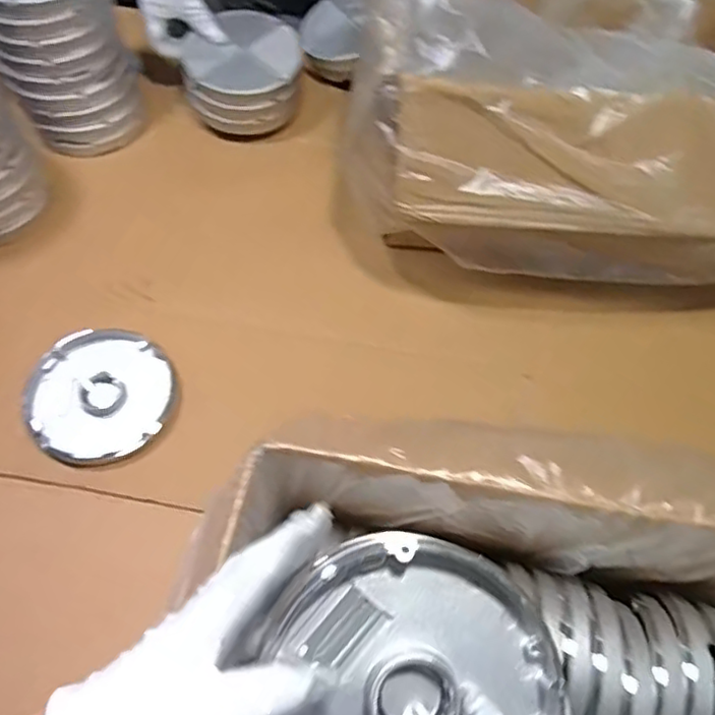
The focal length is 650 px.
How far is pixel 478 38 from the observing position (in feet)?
1.721

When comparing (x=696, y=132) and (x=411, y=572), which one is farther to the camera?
(x=696, y=132)

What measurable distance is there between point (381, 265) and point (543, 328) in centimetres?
18.7

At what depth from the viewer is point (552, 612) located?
429 mm

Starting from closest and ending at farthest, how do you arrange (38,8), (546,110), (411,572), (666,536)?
(411,572) → (666,536) → (546,110) → (38,8)

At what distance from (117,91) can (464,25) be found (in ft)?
1.377

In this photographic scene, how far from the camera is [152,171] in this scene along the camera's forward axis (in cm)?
76.6

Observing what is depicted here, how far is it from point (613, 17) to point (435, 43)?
0.249 meters

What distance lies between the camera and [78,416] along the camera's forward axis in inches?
24.16

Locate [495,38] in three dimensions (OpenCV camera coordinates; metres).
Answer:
(0.112, -0.255, 0.539)

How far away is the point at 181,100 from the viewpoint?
83.9cm

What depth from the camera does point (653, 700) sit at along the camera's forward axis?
398 millimetres

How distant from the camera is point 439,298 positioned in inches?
28.05

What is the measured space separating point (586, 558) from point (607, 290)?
37.0 centimetres

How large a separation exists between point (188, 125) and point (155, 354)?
0.327 m

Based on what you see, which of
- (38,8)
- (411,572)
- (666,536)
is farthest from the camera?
(38,8)

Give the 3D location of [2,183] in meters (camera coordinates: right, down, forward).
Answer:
(-0.351, -0.170, 0.671)

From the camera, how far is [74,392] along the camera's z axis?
2.049ft

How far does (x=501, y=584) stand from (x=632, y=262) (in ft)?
1.451

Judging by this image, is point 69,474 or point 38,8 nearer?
point 69,474

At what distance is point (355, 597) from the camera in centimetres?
30.7

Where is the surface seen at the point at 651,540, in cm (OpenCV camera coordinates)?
(18.7, 11.7, 39.9)

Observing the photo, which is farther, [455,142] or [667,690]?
[455,142]
